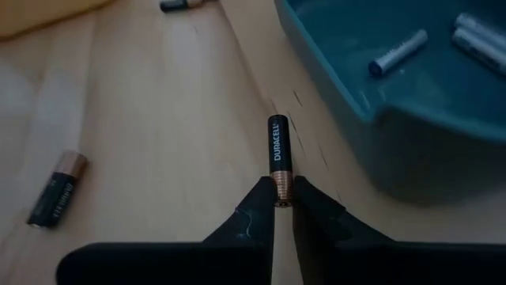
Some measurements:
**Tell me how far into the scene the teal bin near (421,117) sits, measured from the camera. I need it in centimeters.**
5.9 cm

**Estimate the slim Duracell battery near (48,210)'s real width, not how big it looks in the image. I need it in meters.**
0.016 m

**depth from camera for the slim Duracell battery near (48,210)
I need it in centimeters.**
15.0 cm

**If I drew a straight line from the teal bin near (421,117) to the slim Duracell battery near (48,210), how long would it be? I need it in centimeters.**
19.0 cm

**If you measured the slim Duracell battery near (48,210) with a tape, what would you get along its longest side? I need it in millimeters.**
48 mm

